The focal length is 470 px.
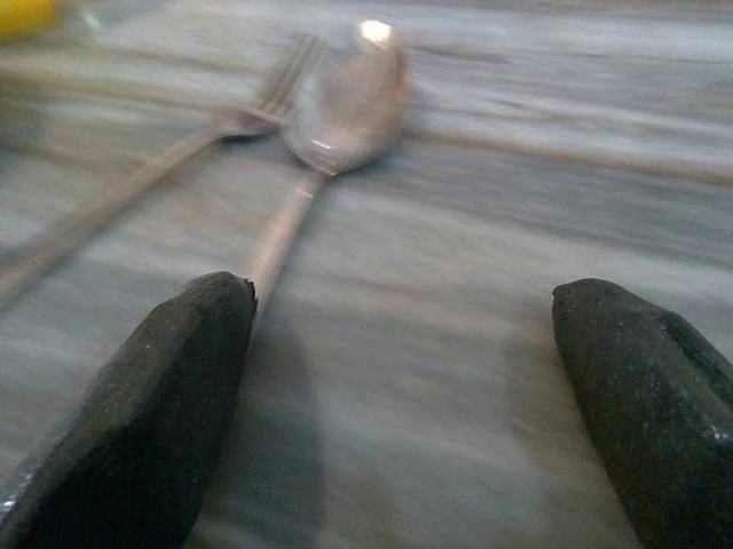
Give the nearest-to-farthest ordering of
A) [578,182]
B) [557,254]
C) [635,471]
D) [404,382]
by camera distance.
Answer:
[635,471], [404,382], [557,254], [578,182]

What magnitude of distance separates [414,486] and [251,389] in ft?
0.124

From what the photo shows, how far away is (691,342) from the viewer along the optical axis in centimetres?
6.7

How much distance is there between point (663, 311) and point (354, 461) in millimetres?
61

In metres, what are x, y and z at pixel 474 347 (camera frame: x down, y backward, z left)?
(0.018, -0.100, -0.024)

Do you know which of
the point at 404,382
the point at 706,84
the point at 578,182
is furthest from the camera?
the point at 706,84

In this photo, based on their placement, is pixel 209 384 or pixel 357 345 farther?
pixel 357 345

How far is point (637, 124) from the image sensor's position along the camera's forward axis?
0.160 m

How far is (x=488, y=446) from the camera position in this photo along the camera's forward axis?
0.278ft

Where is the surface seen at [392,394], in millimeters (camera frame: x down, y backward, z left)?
(26, -93, -6)

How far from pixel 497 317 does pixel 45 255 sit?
0.396ft

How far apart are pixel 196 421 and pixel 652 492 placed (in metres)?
0.068

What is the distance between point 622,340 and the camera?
2.91 inches

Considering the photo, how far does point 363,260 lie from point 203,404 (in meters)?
0.059

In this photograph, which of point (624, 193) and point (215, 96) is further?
point (215, 96)

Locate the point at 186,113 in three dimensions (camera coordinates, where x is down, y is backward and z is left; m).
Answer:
(-0.059, -0.177, 0.069)

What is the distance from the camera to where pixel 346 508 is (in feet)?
0.257

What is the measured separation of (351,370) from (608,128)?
0.423 ft

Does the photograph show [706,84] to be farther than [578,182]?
Yes

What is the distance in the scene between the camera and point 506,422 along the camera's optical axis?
8.8cm

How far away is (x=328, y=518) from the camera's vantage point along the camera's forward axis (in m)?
0.077

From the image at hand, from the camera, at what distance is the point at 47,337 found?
0.106m

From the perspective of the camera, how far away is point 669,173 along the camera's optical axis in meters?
0.140
